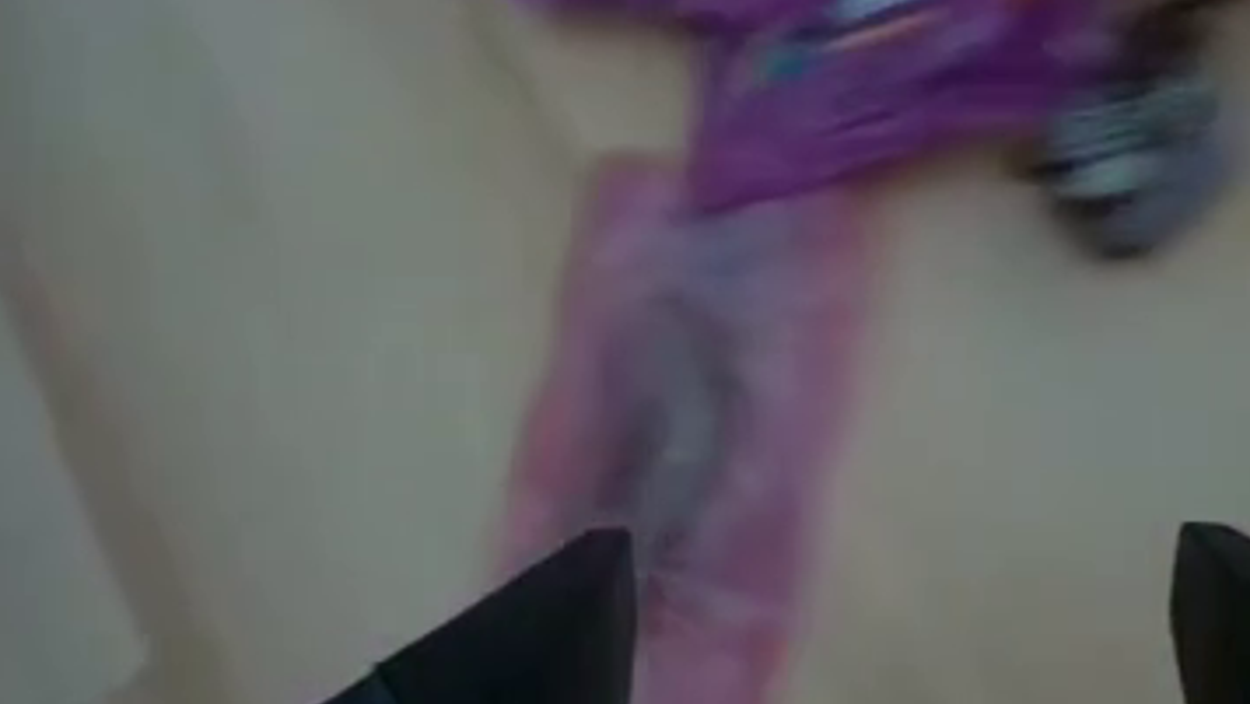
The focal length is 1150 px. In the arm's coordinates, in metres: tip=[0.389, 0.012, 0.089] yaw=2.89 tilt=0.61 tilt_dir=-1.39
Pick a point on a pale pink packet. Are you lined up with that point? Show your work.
Pale pink packet: pixel (688, 453)
Going straight down, the gripper lands at: (990, 578)
Error right in the picture ≈ -0.057 m
Error up in the picture ≈ 0.024 m
Picture right, in the arm's axes = (cos(yaw), sin(yaw)) = (cos(2.89), sin(2.89)) = (-0.969, 0.249)
Picture up, in the arm's axes = (-sin(yaw), cos(yaw)) = (-0.249, -0.969)
Move = error right × picture right + error up × picture up = -0.057 × (-0.969, 0.249) + 0.024 × (-0.249, -0.969) = (0.049, -0.037) m
Goal = tip + move = (0.389, 0.012) + (0.049, -0.037) = (0.438, -0.025) m
Length of the move = √(0.049² + (-0.037)²) = 0.061 m
Lined up (within 0.02 m)? 0.061 ≥ 0.02, so no
